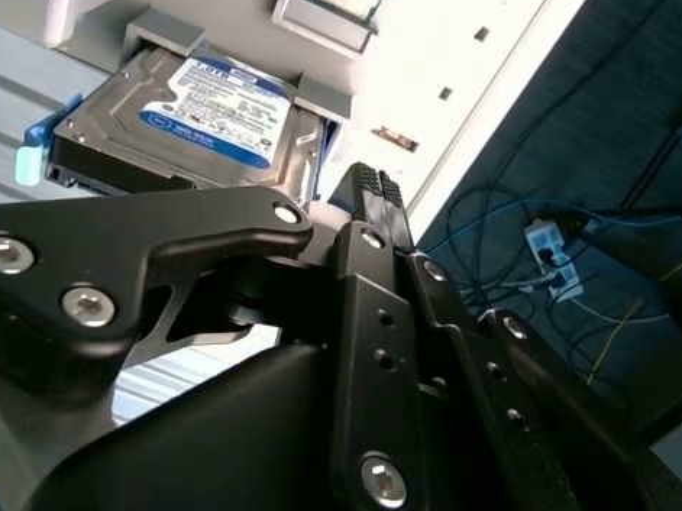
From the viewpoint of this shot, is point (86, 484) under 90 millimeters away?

Yes

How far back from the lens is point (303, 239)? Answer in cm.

11.3 centimeters

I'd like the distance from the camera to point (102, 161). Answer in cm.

21.1 centimeters

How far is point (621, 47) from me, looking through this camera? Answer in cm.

110.6 centimeters

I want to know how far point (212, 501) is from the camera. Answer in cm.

6.1 centimeters

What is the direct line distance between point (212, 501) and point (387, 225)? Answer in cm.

9.2 centimeters

